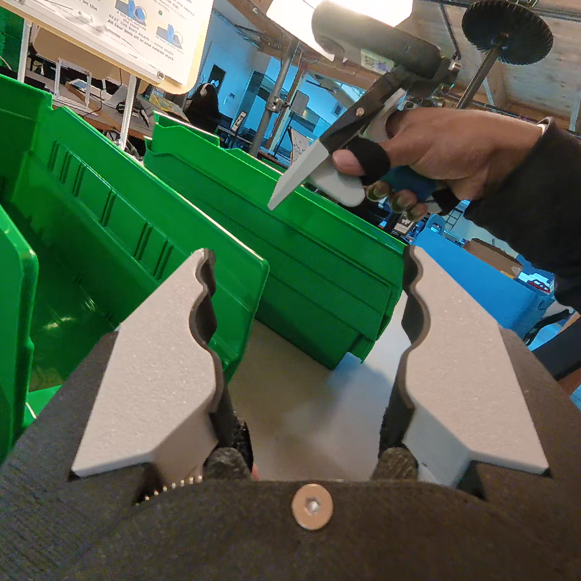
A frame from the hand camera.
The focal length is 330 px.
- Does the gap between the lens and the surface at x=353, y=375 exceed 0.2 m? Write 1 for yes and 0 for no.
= 1
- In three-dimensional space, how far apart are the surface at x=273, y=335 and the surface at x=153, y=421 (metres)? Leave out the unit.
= 0.257
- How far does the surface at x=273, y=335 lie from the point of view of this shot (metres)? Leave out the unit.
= 0.325
